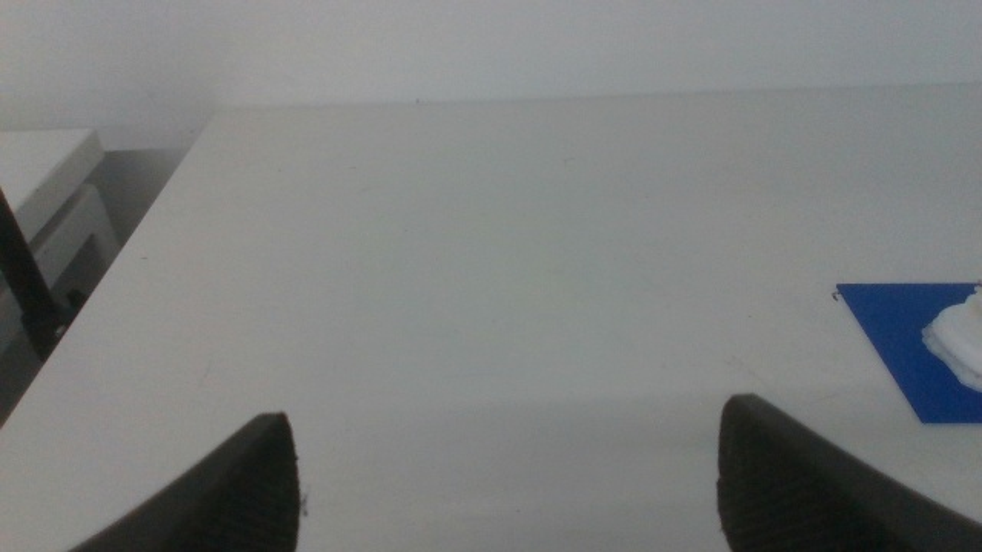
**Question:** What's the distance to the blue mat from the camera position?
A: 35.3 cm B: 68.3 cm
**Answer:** A

